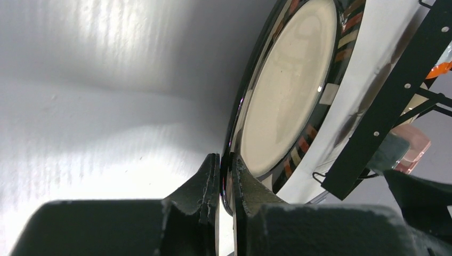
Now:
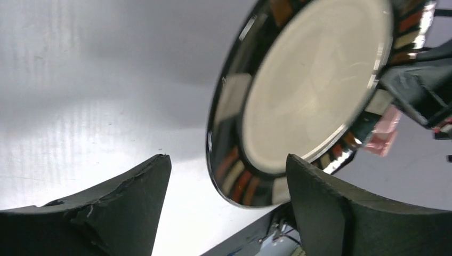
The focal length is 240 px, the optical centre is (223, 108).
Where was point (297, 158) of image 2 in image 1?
on the gripper
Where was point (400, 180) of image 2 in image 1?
hidden
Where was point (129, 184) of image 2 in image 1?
on the gripper
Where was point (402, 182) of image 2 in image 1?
hidden
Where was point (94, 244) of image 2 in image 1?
on the gripper
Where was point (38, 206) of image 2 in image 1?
on the gripper
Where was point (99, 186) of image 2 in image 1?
on the gripper
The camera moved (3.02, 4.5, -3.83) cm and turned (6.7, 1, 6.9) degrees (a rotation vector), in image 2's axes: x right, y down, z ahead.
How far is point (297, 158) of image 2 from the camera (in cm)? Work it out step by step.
Match in image 1: it moves with the camera, so can't triangulate
Depth ~ 13.2 cm
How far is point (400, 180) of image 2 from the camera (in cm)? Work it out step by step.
Match in image 1: hidden, so can't triangulate
Depth ~ 72.1 cm
